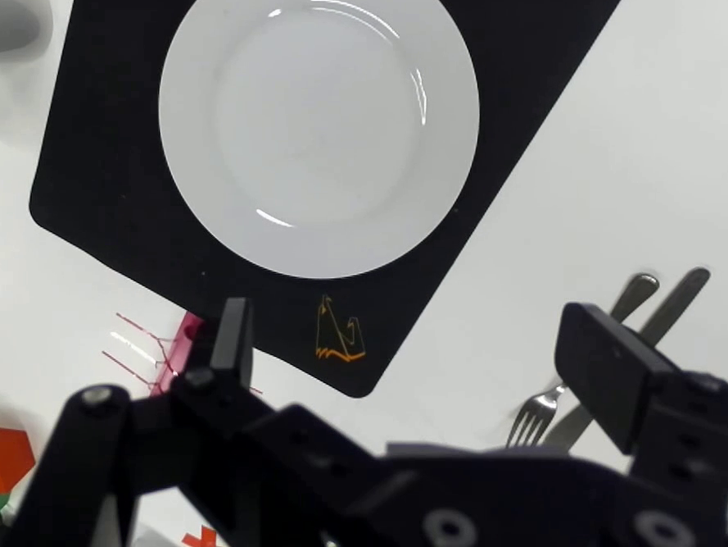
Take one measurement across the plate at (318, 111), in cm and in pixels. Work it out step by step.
True size ≈ 24.1 cm
Opposite edges: (159, 117), (478, 117)
Size in the image = 478 - 159 = 319 px
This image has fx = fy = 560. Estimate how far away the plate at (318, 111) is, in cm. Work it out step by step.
Distance from the camera = focal length * true size / size in the image = 560 * 24.1 / 319 = 42.3 cm
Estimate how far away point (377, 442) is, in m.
0.53
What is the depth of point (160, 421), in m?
0.11
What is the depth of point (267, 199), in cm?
45.9
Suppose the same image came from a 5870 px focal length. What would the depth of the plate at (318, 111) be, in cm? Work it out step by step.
Distance from the camera = focal length * true size / size in the image = 5870 * 24.1 / 319 = 443.5 cm
